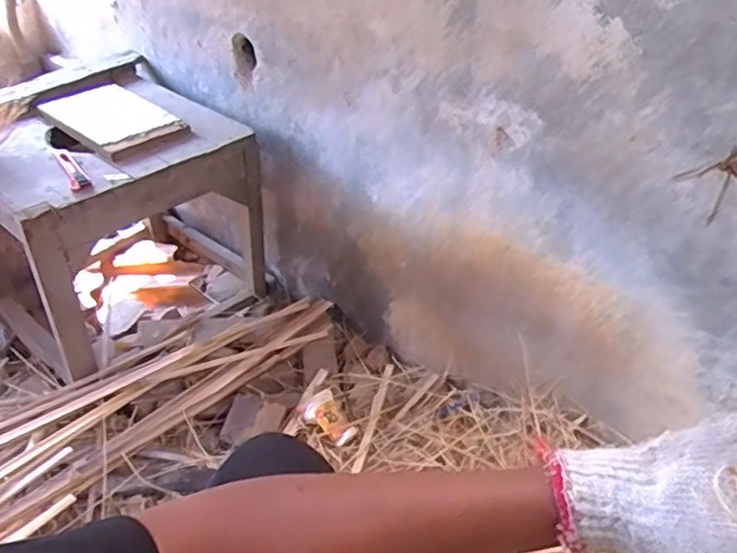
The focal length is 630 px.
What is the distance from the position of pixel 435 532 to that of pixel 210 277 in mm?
1314

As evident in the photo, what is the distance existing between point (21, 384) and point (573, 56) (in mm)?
1149

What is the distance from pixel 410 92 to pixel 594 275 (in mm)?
379

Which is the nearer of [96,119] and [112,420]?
[112,420]

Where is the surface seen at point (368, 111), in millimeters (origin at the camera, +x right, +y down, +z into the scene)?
(0, -269, 1024)

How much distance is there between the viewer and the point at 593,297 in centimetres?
92.0

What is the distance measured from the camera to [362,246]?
122.6 centimetres

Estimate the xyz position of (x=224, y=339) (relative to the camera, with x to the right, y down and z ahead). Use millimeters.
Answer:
(-296, 130, 1286)

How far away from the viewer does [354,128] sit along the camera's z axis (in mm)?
1065

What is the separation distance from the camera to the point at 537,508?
308 millimetres

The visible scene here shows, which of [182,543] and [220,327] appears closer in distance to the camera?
[182,543]

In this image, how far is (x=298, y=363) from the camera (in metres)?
1.246

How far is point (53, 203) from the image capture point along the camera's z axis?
995mm

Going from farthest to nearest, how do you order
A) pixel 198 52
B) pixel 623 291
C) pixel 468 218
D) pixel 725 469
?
pixel 198 52 > pixel 468 218 > pixel 623 291 > pixel 725 469

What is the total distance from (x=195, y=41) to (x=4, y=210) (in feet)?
1.694

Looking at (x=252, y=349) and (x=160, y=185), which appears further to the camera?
(x=252, y=349)

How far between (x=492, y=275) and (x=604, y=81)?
37.4 centimetres

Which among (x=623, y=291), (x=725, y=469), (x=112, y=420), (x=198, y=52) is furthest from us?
(x=198, y=52)

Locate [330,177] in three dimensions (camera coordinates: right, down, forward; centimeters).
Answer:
(-7.0, -18.4, 117.0)

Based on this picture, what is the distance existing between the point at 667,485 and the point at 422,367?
93.1cm

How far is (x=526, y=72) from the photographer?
0.811 metres

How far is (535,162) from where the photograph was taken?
867 mm

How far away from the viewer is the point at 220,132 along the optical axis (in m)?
1.186
